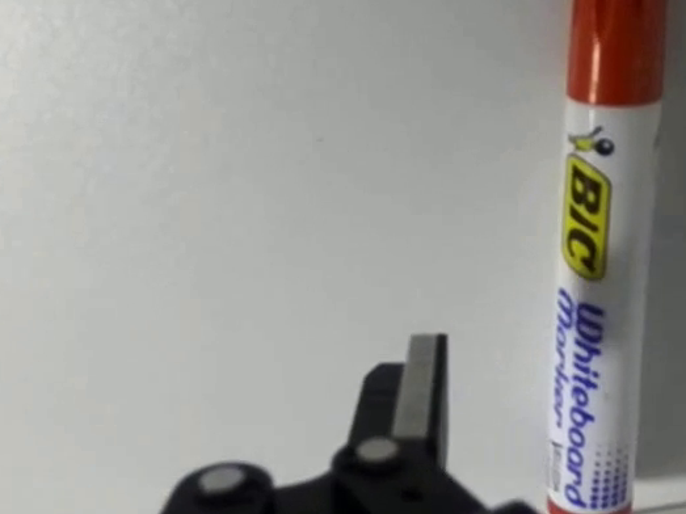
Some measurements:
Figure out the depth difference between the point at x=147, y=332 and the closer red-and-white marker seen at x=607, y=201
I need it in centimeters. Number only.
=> 5.8
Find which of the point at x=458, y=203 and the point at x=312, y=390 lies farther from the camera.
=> point at x=312, y=390
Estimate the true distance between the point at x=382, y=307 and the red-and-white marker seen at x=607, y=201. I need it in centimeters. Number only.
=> 6.0
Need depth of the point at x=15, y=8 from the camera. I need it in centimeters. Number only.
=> 20.2
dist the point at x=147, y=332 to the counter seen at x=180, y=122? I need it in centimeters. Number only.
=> 5.4
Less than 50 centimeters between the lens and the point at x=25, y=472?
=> Yes.
